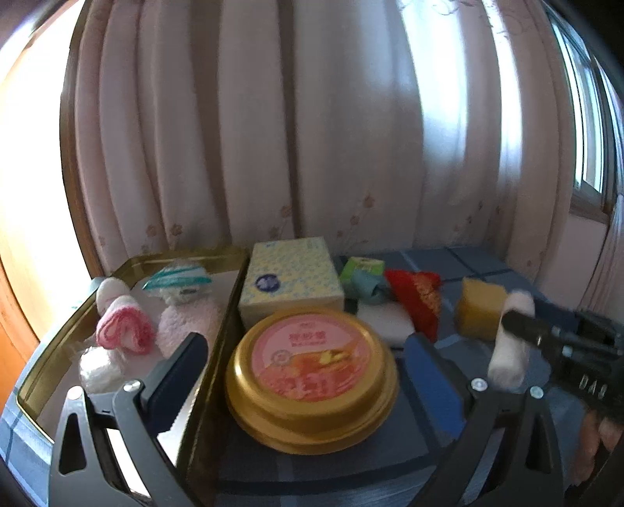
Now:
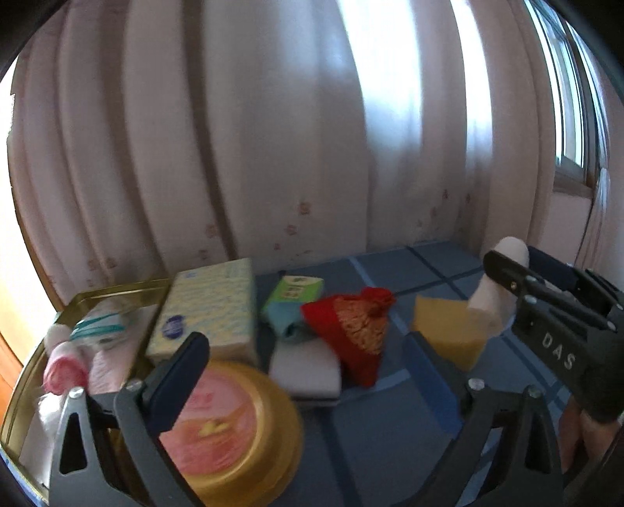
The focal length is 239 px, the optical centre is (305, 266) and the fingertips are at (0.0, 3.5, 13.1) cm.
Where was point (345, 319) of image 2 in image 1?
[418, 284]
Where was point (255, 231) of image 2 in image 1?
[324, 217]
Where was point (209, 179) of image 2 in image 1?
[290, 166]
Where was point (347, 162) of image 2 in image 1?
[407, 167]
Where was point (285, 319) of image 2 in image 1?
[370, 282]
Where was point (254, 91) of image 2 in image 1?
[339, 95]
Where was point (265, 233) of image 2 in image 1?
[332, 219]
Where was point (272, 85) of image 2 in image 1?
[354, 92]
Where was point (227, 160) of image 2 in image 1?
[310, 150]
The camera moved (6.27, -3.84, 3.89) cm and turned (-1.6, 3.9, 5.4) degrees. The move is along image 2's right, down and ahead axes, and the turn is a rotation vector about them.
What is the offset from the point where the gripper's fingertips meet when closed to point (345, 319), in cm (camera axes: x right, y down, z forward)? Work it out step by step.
Same point in image 1: (418, 284)
Lens distortion: too large to triangulate
Estimated depth ≈ 17.4 cm
Right of the camera ≈ 3.0 cm
Down from the camera ≈ 4.0 cm
From the fingertips = (right, down, depth) − fingertips = (3.0, 4.0, 17.4) − (0.0, 3.5, 13.1) = (3.0, 0.5, 4.3) cm
Between the fingers? no
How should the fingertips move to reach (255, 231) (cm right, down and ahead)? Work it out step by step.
Same point in image 1: (324, 217)
Lens distortion: small
Corrected for the turn = (324, 217) rotated by (1.6, -3.9, -5.4) degrees = (303, 209)
Shift in x = 303 − 255 = 48 px
Pixels from centre = 303 − 305 = -2 px
Depth = (focal length × move right − pixels from centre × move ahead) / shift = (239 × 6.27 − (-2) × 3.89) / 48 = (1498.53 − (-7.78)) / 48 = 1506.31 / 48 = 31.4 cm
Right of the camera ≈ -6.7 cm
Down from the camera ≈ -4.8 cm
From the fingertips = (right, down, depth) − fingertips = (-6.7, -4.8, 31.4) − (0.0, 3.5, 13.1) = (-6.7, -8.3, 18.3) cm
Between the fingers? no
